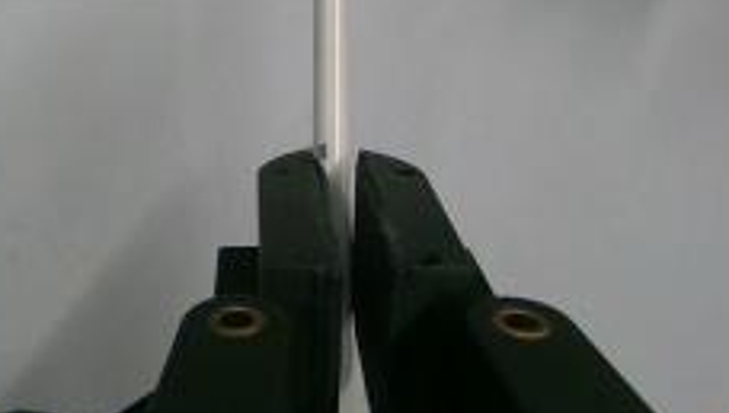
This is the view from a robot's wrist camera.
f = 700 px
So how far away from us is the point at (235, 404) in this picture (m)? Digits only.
0.060
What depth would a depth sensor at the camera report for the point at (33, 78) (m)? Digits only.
0.160
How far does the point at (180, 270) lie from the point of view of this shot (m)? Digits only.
0.152
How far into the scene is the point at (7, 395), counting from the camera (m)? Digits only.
0.132
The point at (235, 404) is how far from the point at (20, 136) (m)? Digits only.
0.120
